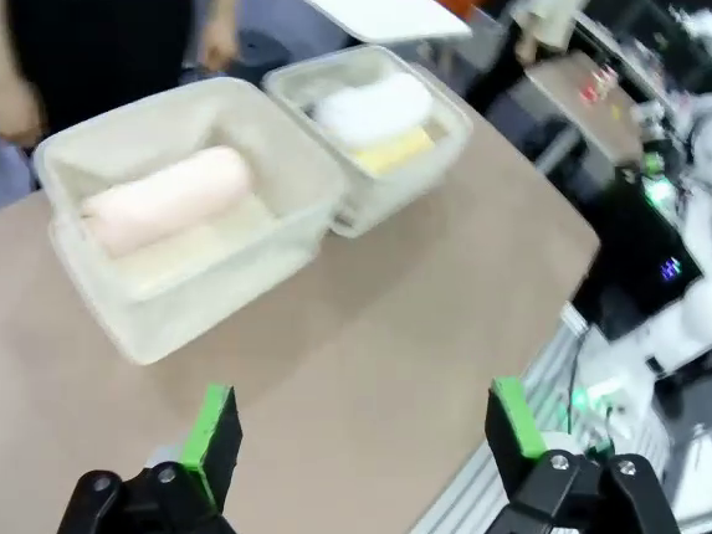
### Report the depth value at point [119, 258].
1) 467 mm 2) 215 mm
1)

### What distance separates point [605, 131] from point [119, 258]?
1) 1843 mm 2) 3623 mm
1)

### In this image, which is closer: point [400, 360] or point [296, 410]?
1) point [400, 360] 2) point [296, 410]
2)

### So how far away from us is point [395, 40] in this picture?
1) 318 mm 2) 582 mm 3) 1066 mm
3)

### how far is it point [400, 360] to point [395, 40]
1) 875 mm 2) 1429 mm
1)

